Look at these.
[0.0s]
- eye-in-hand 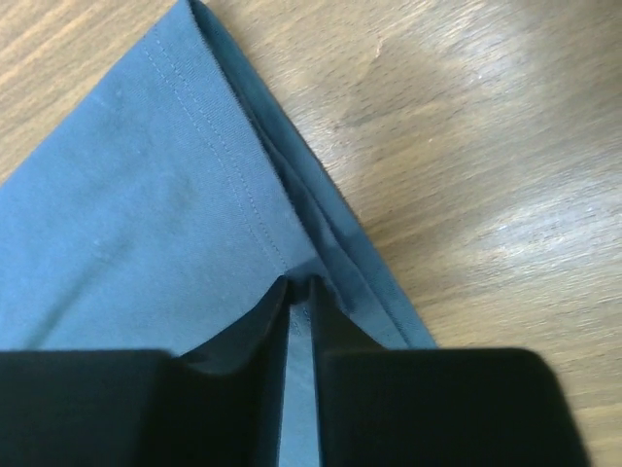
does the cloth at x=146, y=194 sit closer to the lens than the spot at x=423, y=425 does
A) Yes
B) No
B)
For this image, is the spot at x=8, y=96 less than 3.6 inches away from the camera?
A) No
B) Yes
A)
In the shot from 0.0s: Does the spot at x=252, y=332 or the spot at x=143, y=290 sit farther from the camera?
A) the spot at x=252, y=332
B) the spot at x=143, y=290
B)
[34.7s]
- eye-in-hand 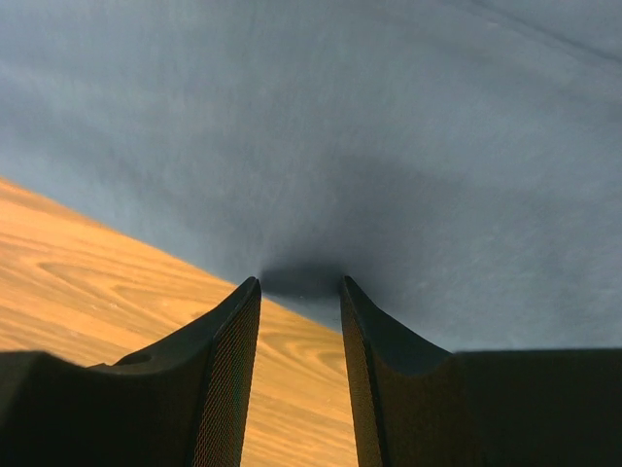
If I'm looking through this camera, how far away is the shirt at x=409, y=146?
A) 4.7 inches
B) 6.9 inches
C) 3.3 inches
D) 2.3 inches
A)
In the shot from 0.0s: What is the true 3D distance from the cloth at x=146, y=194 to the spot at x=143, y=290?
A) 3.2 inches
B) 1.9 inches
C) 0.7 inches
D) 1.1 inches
B)
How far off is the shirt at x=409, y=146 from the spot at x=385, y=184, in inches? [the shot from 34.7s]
0.6 inches.
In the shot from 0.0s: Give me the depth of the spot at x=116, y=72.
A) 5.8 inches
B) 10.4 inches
A)
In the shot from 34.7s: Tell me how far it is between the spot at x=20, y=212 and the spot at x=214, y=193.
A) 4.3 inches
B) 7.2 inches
A)
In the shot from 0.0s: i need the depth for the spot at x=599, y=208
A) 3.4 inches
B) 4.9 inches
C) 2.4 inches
B)
